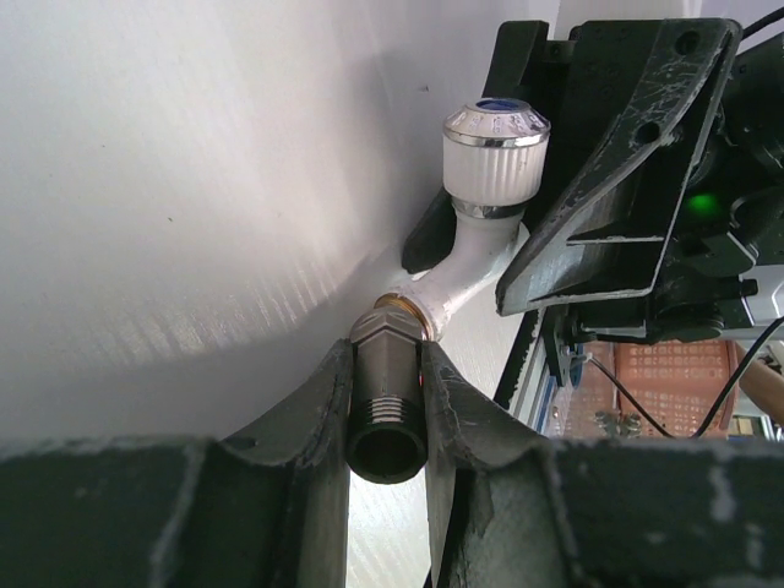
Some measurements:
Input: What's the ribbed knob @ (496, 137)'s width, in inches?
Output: It's about 1.4 inches across.
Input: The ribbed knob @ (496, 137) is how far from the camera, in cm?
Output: That's 15.6 centimetres.
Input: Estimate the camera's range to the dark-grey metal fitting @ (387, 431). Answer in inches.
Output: Its depth is about 4.7 inches.
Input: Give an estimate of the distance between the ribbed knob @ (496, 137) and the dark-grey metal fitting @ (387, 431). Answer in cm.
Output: Approximately 9.9 centimetres.
